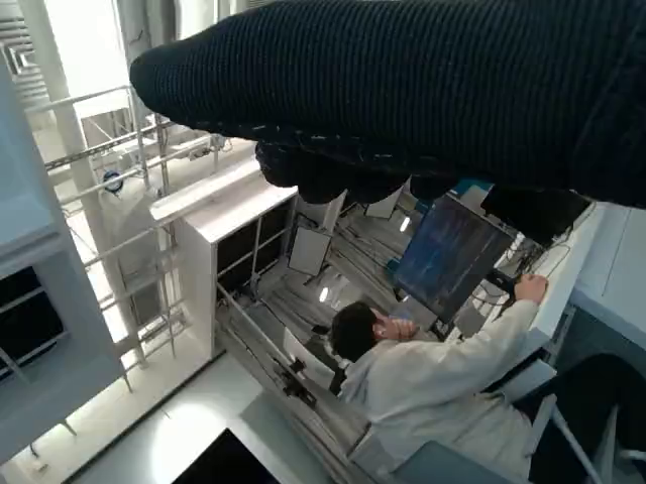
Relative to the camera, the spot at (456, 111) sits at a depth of fifty-nine millimetres.
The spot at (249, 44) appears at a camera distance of seventy millimetres.
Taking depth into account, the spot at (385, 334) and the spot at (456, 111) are one thousand three hundred twenty-six millimetres apart.
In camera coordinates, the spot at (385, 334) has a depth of one thousand three hundred thirty millimetres.
